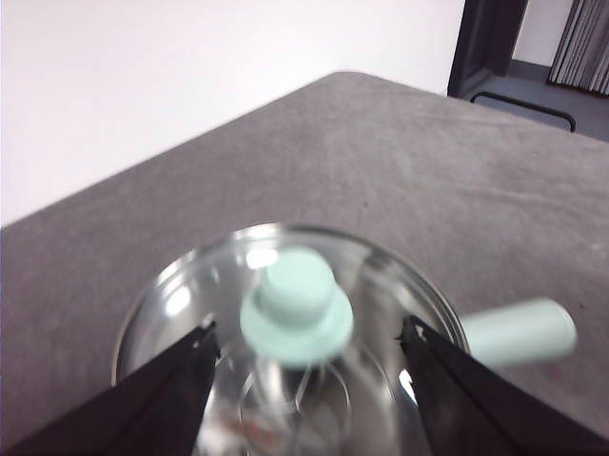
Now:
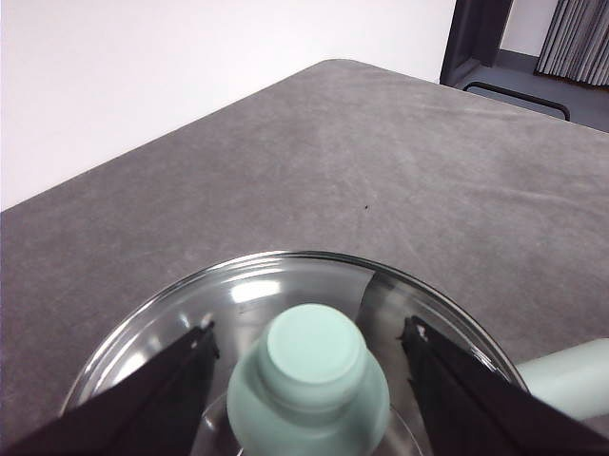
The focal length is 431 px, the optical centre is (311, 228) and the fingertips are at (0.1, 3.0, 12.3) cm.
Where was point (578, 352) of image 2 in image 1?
[517, 309]
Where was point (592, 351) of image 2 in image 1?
[532, 308]
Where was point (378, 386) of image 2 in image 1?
[343, 309]
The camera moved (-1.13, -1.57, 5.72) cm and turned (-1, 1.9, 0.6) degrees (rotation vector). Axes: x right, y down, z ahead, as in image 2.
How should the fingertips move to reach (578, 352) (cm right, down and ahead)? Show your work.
In image 1: (517, 309)
Lens distortion: small
Corrected for the turn = (517, 309) rotated by (1, -1.9, -0.6) degrees = (500, 298)
Shift in x = 500 - 578 = -78 px
Pixels from centre = 500 - 311 = 189 px
Depth = (focal length * move right - pixels from centre * move ahead) / shift = (431 * (-1.13) - 189 * 5.72) / (-78) = (-487.03 - 1081.08) / (-78) = -1568.11 / (-78) = 20.1 cm
Right of the camera: about 12.3 cm
Down from the camera: about 5.8 cm
Offset = (right, down, depth) - fingertips = (12.3, 5.8, 20.1) - (0.1, 3.0, 12.3) = (12.2, 2.8, 7.8) cm
Would closing now pinch that exact spot? no
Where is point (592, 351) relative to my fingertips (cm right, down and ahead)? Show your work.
In image 1: (532, 308)
Lens distortion: small
Corrected for the turn = (532, 308) rotated by (1, -1.9, -0.6) degrees = (514, 297)
Shift in x = 514 - 592 = -78 px
Pixels from centre = 514 - 311 = 203 px
Depth = (focal length * move right - pixels from centre * move ahead) / shift = (431 * (-1.13) - 203 * 5.72) / (-78) = (-487.03 - 1161.16) / (-78) = -1648.19 / (-78) = 21.1 cm
Right of the camera = (x - centre x) * depth / focal length = (592 - 311) * 21.1 / 431 = 13.8 cm
Down from the camera = (y - centre y) * depth / focal length = (351 - 228) * 21.1 / 431 = 6.0 cm
Offset = (right, down, depth) - fingertips = (13.8, 6.0, 21.1) - (0.1, 3.0, 12.3) = (13.7, 3.0, 8.8) cm
Would closing now pinch that exact spot? no
